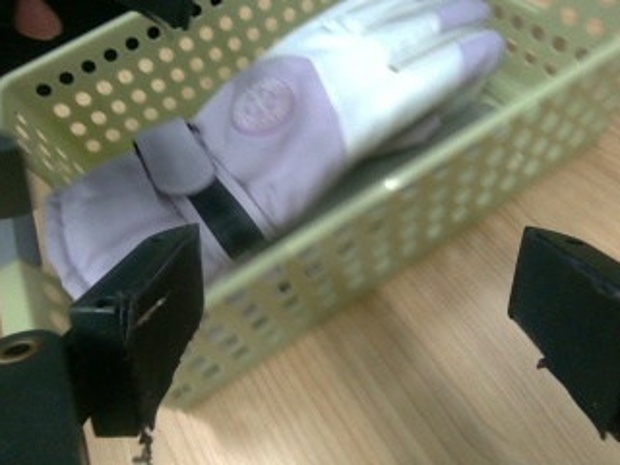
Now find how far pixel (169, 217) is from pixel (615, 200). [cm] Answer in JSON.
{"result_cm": 22}

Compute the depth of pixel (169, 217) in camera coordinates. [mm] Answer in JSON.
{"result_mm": 172}

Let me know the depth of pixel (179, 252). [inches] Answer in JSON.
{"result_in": 3}

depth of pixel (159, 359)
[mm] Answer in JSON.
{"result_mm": 75}

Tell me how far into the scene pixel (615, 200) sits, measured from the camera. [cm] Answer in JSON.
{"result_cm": 21}

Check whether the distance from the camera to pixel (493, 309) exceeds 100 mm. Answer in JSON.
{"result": true}

